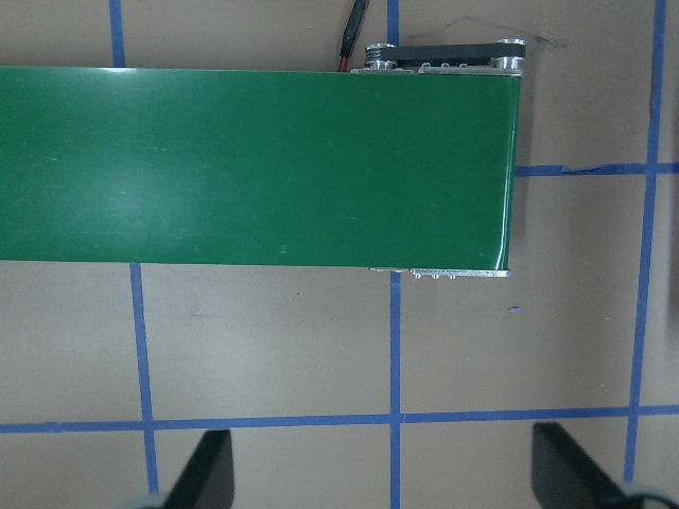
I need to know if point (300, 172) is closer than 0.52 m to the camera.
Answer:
Yes
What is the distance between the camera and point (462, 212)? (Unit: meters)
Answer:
0.392 m
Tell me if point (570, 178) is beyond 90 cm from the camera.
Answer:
No
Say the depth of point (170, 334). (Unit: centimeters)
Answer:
47.5 cm
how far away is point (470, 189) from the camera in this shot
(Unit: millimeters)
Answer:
390 mm
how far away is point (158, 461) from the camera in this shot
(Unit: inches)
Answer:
19.5 in
